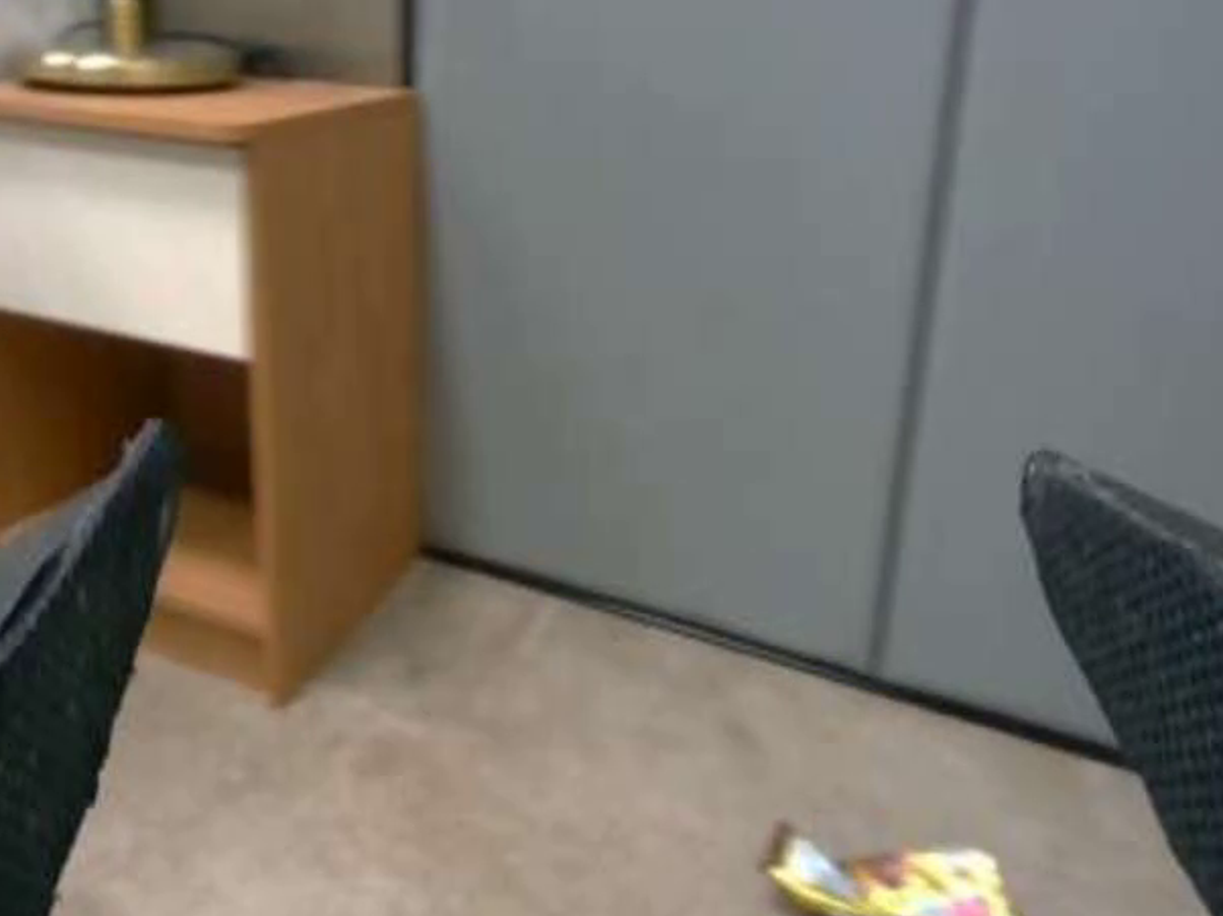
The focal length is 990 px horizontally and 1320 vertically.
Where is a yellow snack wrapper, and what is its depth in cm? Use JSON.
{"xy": [903, 894], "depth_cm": 78.9}
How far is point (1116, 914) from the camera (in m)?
0.807
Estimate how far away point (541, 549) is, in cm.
120.2
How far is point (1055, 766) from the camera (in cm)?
96.7
